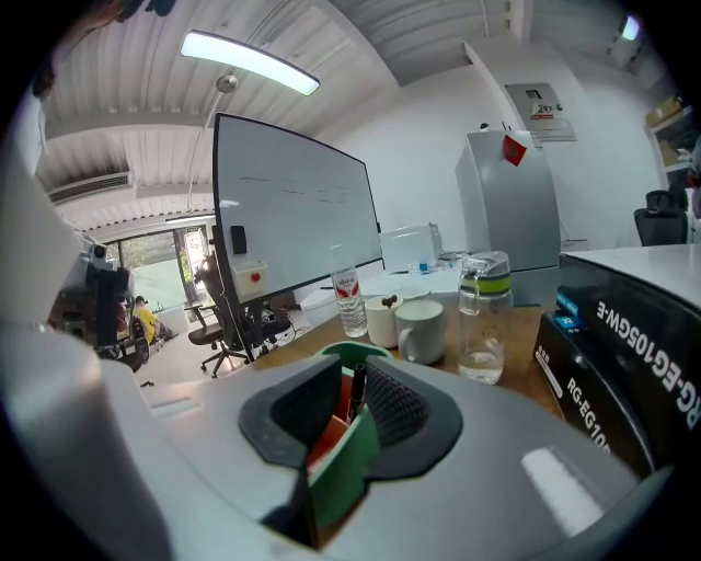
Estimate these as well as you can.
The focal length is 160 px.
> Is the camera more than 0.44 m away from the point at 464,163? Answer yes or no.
Yes.
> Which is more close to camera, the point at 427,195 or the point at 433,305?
point at 433,305
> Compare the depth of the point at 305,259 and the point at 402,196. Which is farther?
point at 402,196
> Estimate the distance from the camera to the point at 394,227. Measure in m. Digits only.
1.7
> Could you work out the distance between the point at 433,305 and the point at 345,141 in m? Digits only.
2.5
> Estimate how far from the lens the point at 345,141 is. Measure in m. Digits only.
1.9
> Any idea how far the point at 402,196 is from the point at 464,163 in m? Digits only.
0.8
